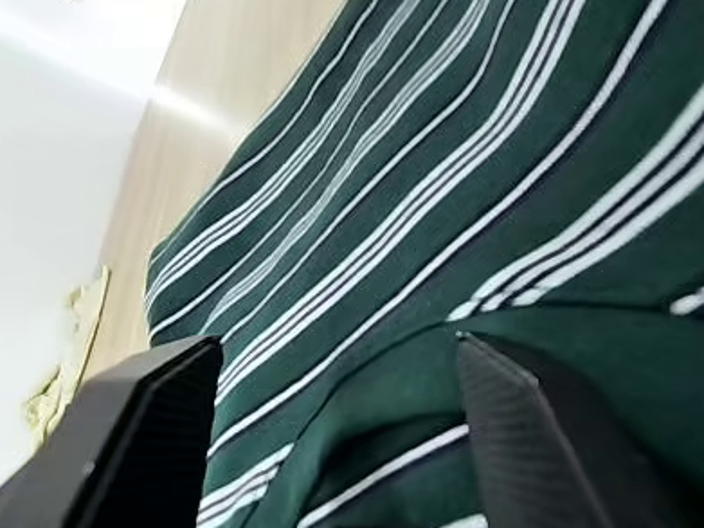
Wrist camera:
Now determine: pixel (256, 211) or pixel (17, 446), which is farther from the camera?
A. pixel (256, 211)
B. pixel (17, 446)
B.

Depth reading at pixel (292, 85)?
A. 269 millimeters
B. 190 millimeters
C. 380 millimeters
A.

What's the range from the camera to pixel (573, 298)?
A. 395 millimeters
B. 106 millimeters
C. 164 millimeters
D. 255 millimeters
B.

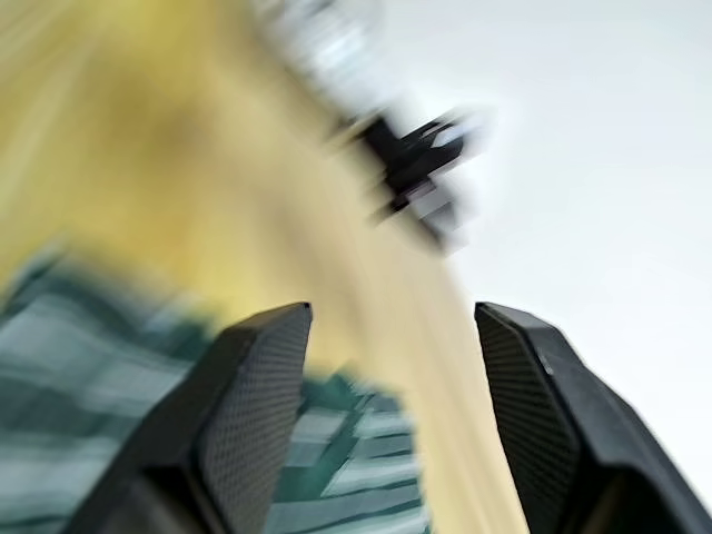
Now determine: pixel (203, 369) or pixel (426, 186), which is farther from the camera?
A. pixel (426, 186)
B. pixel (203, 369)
A.

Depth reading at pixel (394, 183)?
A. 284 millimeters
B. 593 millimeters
A.

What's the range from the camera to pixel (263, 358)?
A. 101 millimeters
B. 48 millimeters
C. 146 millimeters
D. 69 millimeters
D.

